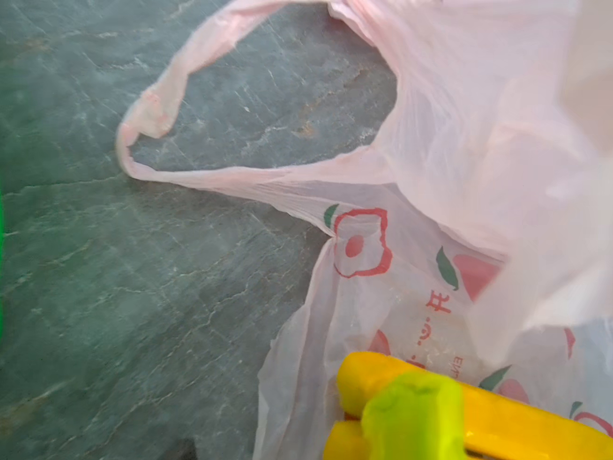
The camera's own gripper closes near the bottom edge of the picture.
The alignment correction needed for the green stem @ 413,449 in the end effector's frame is 1.0 in to the right and 1.0 in up.
